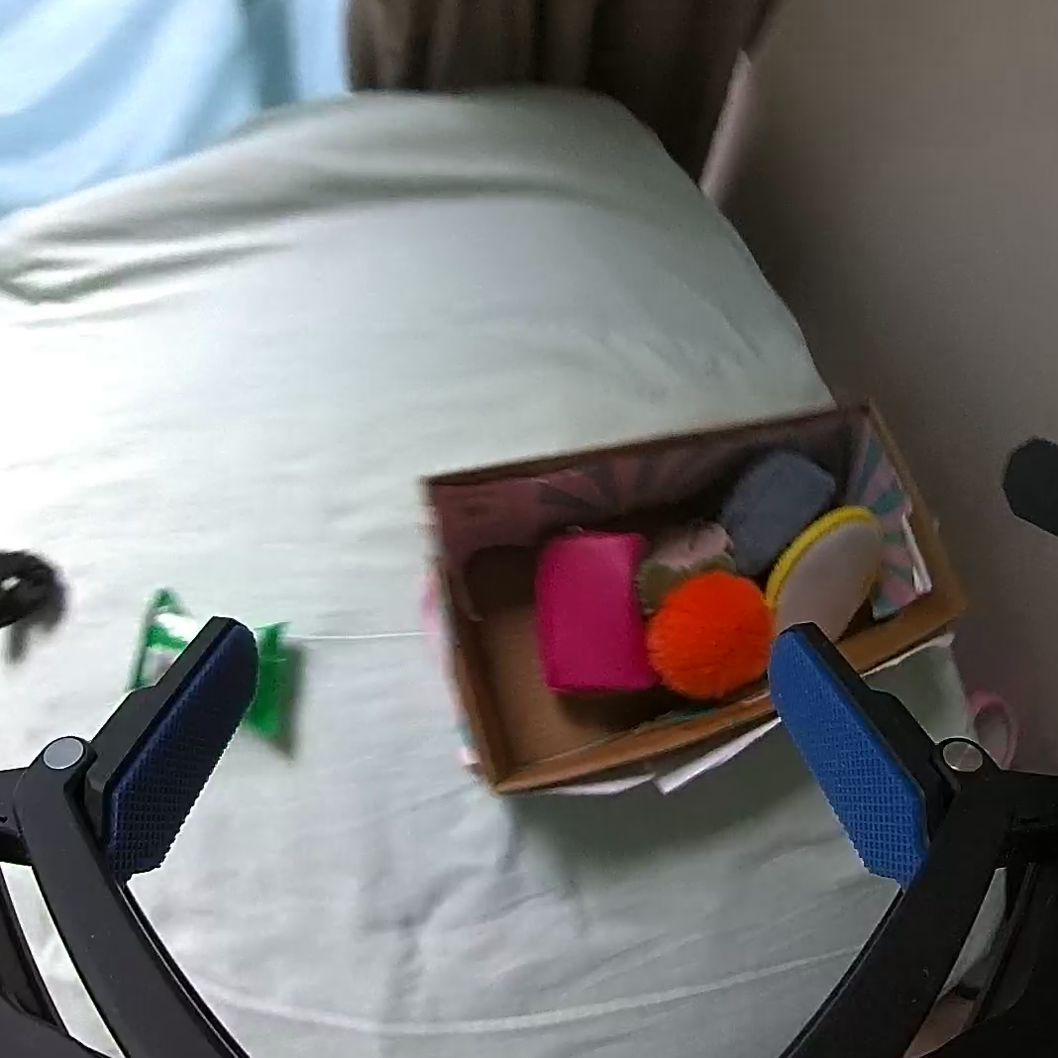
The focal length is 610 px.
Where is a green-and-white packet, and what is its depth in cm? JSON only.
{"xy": [273, 688], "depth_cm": 34.1}
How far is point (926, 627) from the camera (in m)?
0.292
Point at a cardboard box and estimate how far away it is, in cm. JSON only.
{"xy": [516, 738], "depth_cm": 33.2}
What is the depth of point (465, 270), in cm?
52.1
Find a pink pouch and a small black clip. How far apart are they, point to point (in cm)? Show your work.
Pink pouch: pixel (590, 629), depth ≈ 32.4 cm
Small black clip: pixel (15, 594), depth ≈ 32.6 cm
Offset across the image ≈ 40.6 cm
Depth offset = 32.6 - 32.4 = 0.2 cm
Straight-line distance = sqrt(offset across the image^2 + depth offset^2) = sqrt(40.6^2 + 0.2^2) = 40.6 cm
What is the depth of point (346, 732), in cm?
33.3
